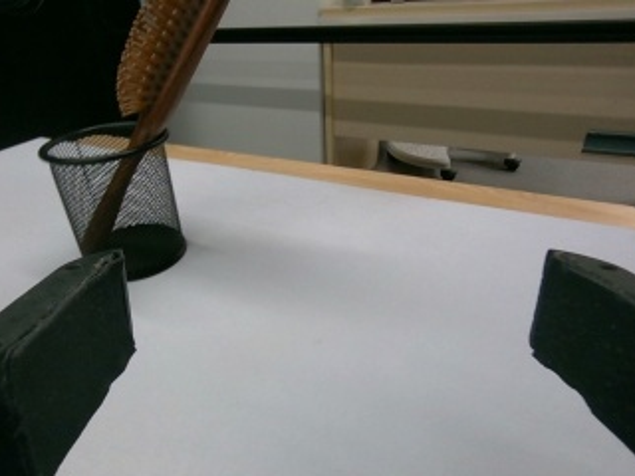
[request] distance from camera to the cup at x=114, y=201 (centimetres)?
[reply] 29.0 cm
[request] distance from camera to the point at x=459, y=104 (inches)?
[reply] 53.4 in
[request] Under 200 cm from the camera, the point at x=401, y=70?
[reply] yep
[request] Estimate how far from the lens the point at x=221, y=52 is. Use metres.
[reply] 1.555 m
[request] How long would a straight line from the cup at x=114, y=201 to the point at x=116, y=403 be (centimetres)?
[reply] 13.7 cm
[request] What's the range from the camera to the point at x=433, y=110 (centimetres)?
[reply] 140.0 cm
